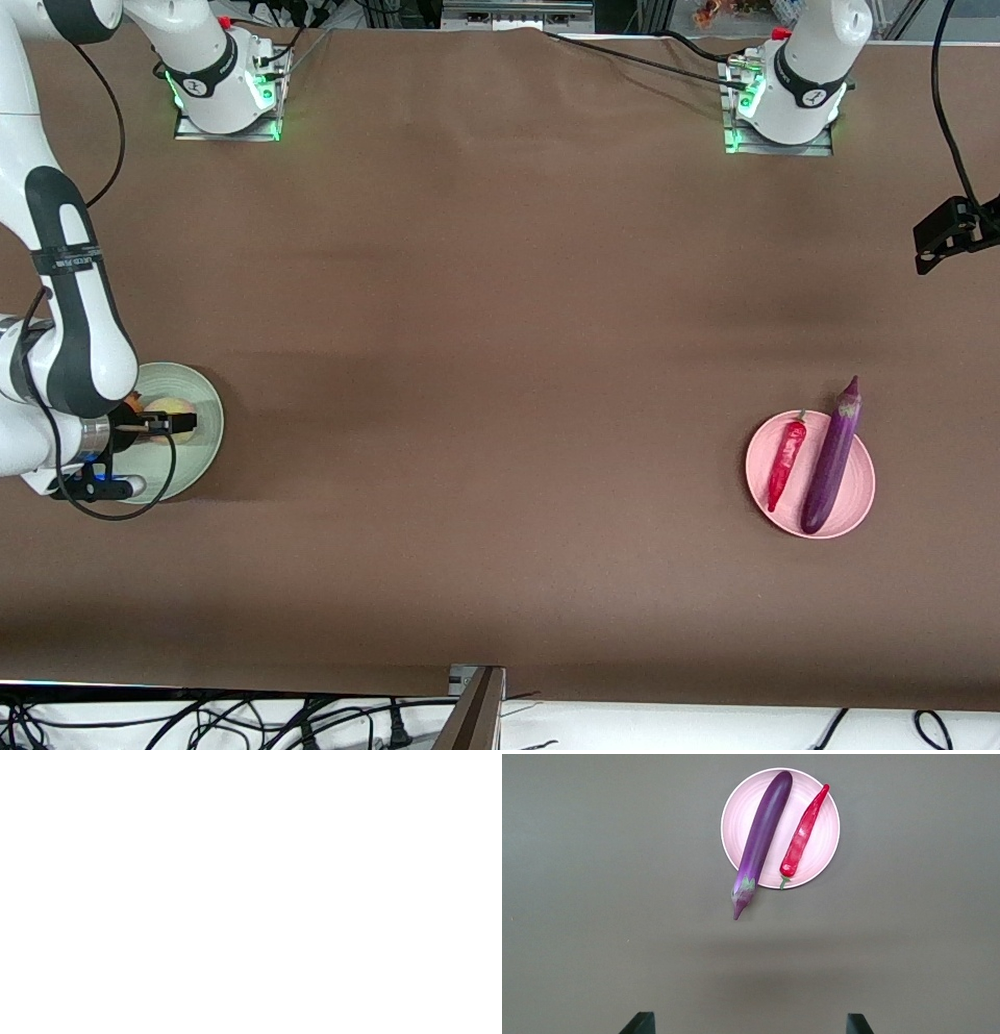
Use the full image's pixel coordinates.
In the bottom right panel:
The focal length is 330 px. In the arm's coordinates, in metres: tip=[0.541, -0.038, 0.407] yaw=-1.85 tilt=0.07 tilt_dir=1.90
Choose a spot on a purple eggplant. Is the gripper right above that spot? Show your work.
Purple eggplant: at (762, 841)
Where the gripper would land: (780, 903)
Error right in the picture ≈ -0.024 m
Error up in the picture ≈ 0.106 m
Picture right, in the arm's axes = (cos(yaw), sin(yaw)) = (cos(-1.85), sin(-1.85)) = (-0.276, -0.961)
Picture up, in the arm's axes = (-sin(yaw), cos(yaw)) = (0.961, -0.276)
Move = error right × picture right + error up × picture up = -0.024 × (-0.276, -0.961) + 0.106 × (0.961, -0.276) = (0.108, -0.006) m
New position = tip + move = (0.541, -0.038) + (0.108, -0.006) = (0.649, -0.044) m
Distance to move = √(0.108² + (-0.006)²) = 0.108 m
Lined up (within 0.02 m)? 0.108 ≥ 0.02, so no
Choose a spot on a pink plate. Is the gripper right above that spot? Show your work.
Pink plate: at (824, 857)
Where the gripper would land: (780, 903)
Error right in the picture ≈ 0.076 m
Error up in the picture ≈ 0.080 m
Picture right, in the arm's axes = (cos(yaw), sin(yaw)) = (cos(-1.85), sin(-1.85)) = (-0.276, -0.961)
Picture up, in the arm's axes = (-sin(yaw), cos(yaw)) = (0.961, -0.276)
Move = error right × picture right + error up × picture up = 0.076 × (-0.276, -0.961) + 0.080 × (0.961, -0.276) = (0.056, -0.095) m
New position = tip + move = (0.541, -0.038) + (0.056, -0.095) = (0.597, -0.133) m
Distance to move = √(0.056² + (-0.095)²) = 0.110 m
Lined up (within 0.02 m)? 0.110 ≥ 0.02, so no
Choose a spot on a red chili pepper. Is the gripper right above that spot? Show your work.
Red chili pepper: at (803, 832)
Where the gripper would land: (780, 903)
Error right in the picture ≈ 0.042 m
Error up in the picture ≈ 0.120 m
Picture right, in the arm's axes = (cos(yaw), sin(yaw)) = (cos(-1.85), sin(-1.85)) = (-0.276, -0.961)
Picture up, in the arm's axes = (-sin(yaw), cos(yaw)) = (0.961, -0.276)
Move = error right × picture right + error up × picture up = 0.042 × (-0.276, -0.961) + 0.120 × (0.961, -0.276) = (0.104, -0.073) m
New position = tip + move = (0.541, -0.038) + (0.104, -0.073) = (0.645, -0.111) m
Distance to move = √(0.104² + (-0.073)²) = 0.127 m
Lined up (within 0.02 m)? 0.127 ≥ 0.02, so no
